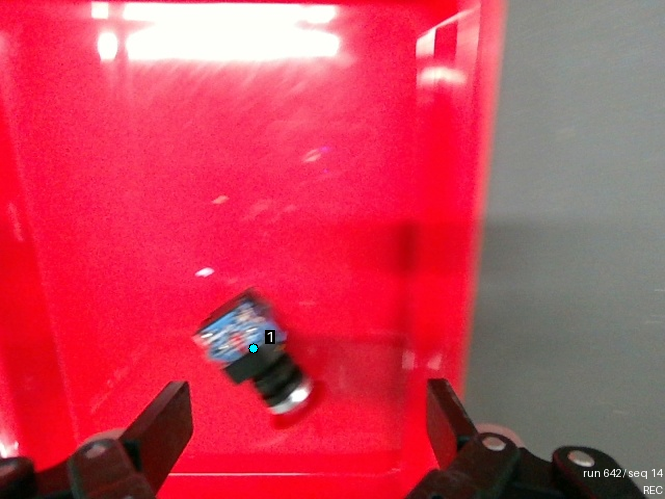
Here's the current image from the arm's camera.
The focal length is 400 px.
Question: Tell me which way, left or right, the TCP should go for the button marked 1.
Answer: left

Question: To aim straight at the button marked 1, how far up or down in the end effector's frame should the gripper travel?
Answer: up 0.8cm

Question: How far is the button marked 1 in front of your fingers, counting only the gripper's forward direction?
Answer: ~4.9cm

